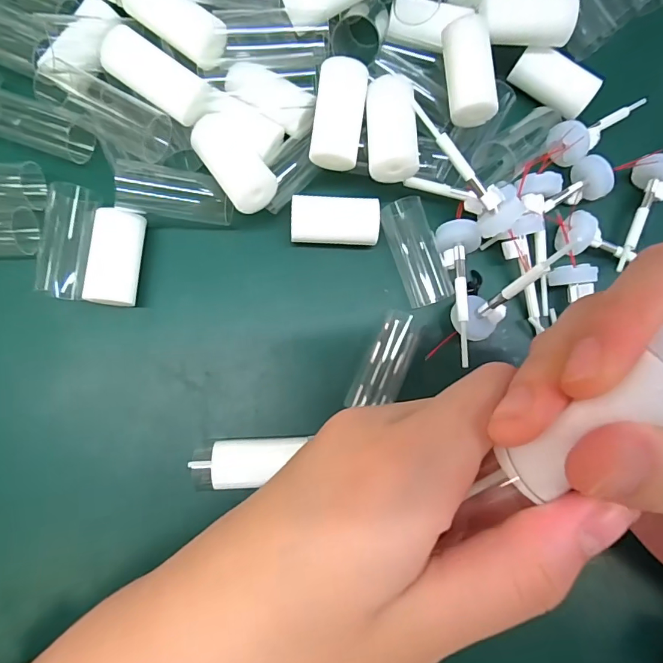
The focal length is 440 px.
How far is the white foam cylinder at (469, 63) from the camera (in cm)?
19.7
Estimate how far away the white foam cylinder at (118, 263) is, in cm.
19.7
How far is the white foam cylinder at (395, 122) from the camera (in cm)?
19.6
